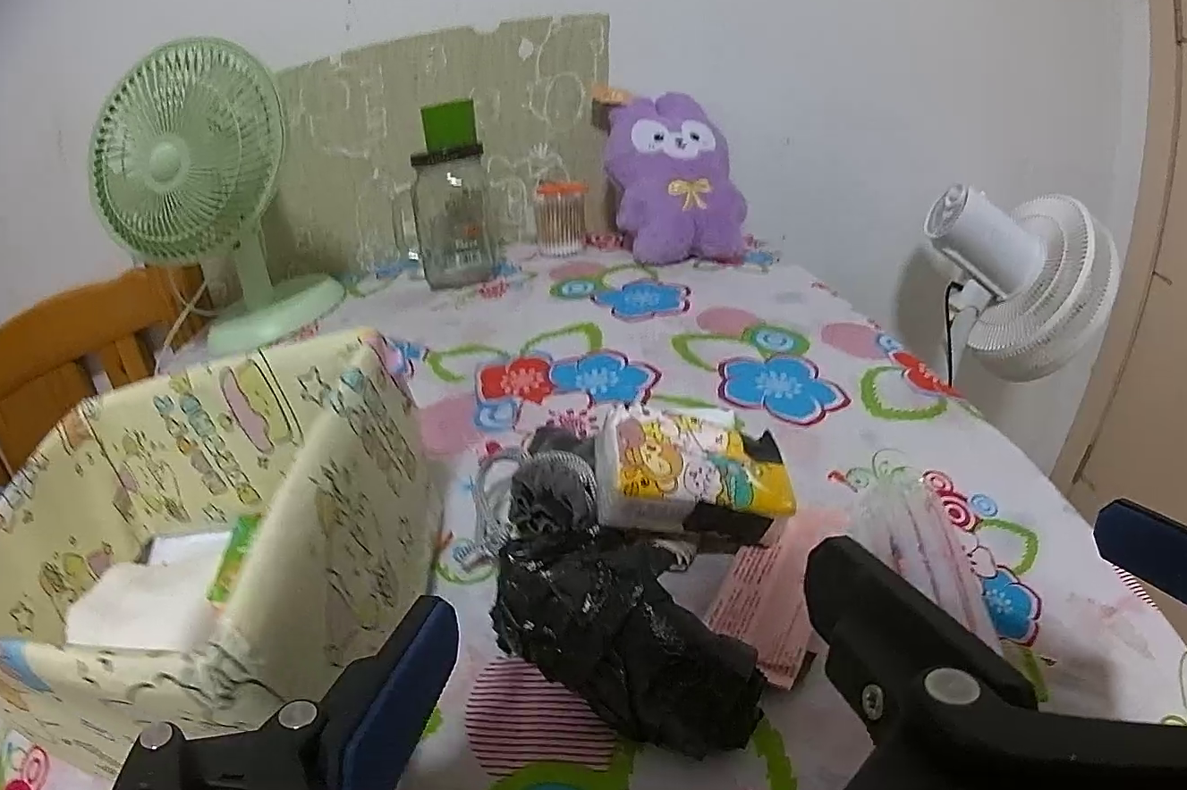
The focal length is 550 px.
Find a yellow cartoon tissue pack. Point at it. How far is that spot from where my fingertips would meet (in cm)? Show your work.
Where the fingertips would meet: pixel (642, 598), depth: about 13.1 cm
Yellow cartoon tissue pack: pixel (670, 473), depth: about 19.2 cm
Ahead = object depth - fingertip depth = 19.2 - 13.1 = 6.1 cm
Right of the fingertips: about 1.0 cm
Down from the fingertips: about -2.8 cm
Straight-line distance = sqrt(ahead^2 + right^2 + down^2) = sqrt(6.1^2 + 1.0^2 + (-2.8)^2) = 6.8 cm
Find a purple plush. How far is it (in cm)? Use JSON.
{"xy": [680, 207], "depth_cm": 50.1}
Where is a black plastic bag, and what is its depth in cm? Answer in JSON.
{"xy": [580, 606], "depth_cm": 16.8}
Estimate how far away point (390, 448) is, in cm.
18.1
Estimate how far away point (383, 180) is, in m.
0.539
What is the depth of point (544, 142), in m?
0.561
